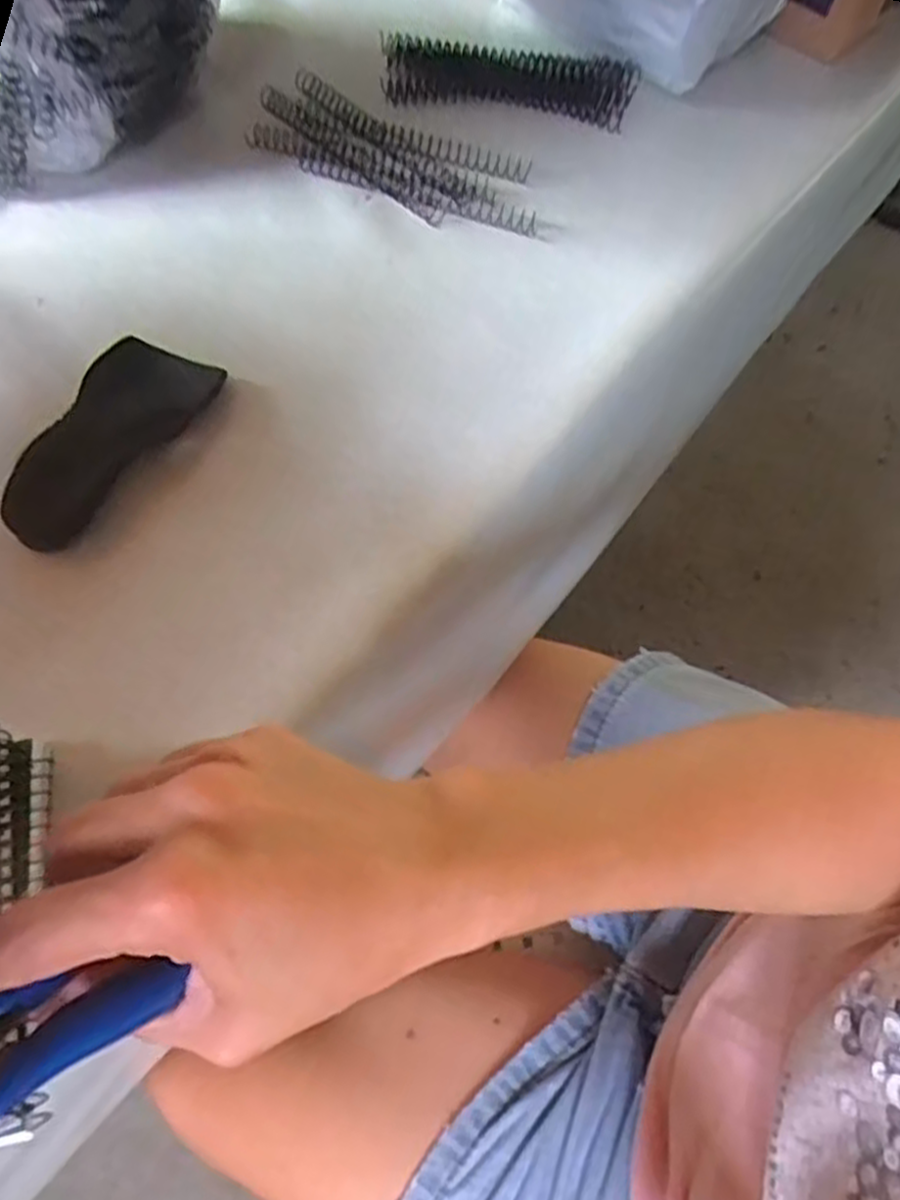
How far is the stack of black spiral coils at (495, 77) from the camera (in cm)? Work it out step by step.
Edges: (386, 63), (634, 96)
True size ≈ 15.4 cm
Size in pixels = sqrt((634 - 386)^2 + (96 - 63)^2) = 250 px
Focal length ≈ 750 px
Depth = focal length * true size / size in pixels = 750 * 15.4 / 250 = 46.2 cm
